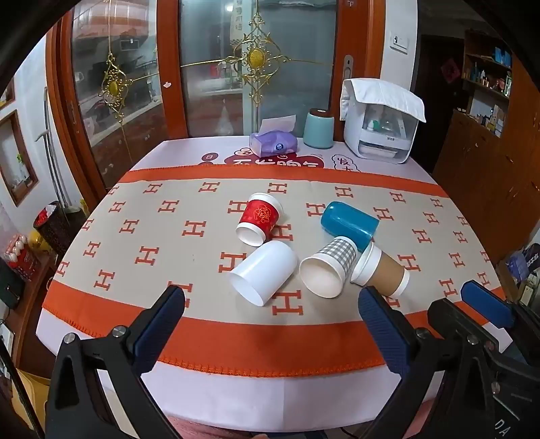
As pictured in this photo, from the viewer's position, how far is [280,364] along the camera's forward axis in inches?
9.04

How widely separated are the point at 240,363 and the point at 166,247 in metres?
0.252

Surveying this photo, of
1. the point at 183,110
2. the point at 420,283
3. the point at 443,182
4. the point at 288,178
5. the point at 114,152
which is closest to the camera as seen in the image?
the point at 420,283

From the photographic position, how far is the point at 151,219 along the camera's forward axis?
41.7 cm

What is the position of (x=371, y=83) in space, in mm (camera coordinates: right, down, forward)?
(330, -468, 483)

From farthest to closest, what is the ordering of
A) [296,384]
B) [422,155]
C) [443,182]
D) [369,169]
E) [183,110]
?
[422,155], [443,182], [183,110], [369,169], [296,384]

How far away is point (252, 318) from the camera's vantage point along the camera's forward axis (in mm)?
277

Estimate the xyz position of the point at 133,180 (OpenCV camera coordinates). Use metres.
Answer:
(-0.423, -0.154, 0.540)

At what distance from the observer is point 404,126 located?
1.831ft

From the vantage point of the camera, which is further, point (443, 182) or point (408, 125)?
point (443, 182)

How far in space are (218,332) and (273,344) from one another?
0.077 meters

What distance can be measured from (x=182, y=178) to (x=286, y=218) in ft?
1.053

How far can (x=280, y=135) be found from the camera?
2.017ft

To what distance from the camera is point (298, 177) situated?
54.6cm

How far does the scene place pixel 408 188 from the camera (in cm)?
54.3

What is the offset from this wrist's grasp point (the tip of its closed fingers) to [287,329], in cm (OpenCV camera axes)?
(2.7, 10.6, 13.6)

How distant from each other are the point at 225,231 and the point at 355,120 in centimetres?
56.9

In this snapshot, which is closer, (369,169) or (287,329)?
(287,329)

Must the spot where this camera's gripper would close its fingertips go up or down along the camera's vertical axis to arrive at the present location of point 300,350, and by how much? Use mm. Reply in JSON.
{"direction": "down", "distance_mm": 128}

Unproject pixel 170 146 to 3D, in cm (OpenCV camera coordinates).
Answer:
(-39.4, -33.2, 72.0)

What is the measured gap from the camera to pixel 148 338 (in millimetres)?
68

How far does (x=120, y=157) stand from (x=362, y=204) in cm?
119.9

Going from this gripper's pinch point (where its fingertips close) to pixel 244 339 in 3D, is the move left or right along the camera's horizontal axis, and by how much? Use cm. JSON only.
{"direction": "left", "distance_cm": 3.3}

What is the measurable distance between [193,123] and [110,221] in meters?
0.562

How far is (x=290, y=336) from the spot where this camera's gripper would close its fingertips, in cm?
17.4

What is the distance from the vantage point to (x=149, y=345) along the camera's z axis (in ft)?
0.221

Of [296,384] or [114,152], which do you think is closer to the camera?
[296,384]
